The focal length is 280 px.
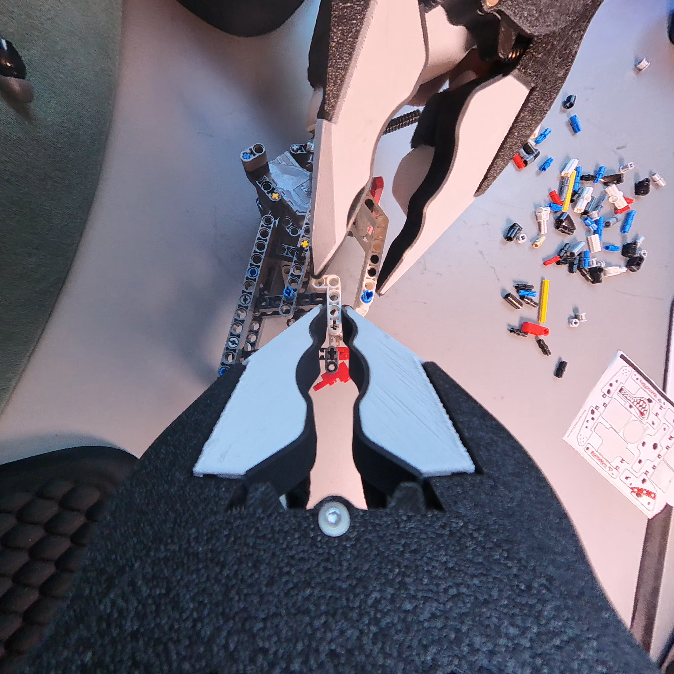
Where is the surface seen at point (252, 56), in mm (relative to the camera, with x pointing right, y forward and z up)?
(-65, 216, 214)

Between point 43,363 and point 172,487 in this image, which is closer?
point 172,487

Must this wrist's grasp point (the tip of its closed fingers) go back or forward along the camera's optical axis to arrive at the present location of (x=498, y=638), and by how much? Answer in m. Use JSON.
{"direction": "back", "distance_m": 0.114}

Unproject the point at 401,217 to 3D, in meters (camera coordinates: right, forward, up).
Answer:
(0.054, 0.238, 0.101)

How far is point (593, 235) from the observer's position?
0.268 meters

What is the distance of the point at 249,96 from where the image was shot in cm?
21.5

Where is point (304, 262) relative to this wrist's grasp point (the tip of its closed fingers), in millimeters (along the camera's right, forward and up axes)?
(-19, 9, 28)

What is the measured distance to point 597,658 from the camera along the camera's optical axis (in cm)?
3.8

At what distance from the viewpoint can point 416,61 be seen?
0.325ft

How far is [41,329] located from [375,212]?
22.7cm

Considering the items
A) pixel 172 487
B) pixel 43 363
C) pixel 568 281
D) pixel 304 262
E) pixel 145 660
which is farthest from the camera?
pixel 568 281

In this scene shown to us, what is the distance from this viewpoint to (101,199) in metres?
0.196

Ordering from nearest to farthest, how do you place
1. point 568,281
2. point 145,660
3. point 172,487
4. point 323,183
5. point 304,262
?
1. point 145,660
2. point 172,487
3. point 323,183
4. point 304,262
5. point 568,281

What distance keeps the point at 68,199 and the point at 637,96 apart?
512 millimetres

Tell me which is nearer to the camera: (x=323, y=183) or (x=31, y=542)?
(x=323, y=183)

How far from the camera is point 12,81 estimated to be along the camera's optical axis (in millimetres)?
139

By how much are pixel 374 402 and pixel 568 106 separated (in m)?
0.367

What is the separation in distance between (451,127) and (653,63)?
15.08 inches

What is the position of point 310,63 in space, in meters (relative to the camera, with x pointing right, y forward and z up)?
(-0.011, 0.121, 0.117)

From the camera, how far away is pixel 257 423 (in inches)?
2.93

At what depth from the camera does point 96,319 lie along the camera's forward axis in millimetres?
194

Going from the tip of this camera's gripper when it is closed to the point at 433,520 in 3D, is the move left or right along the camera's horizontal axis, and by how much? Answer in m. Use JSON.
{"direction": "right", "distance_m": 0.018}

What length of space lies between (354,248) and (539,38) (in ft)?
0.467

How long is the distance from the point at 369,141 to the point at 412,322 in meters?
0.152

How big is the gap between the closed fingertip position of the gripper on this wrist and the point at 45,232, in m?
0.180

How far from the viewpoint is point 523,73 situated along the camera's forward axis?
0.360ft
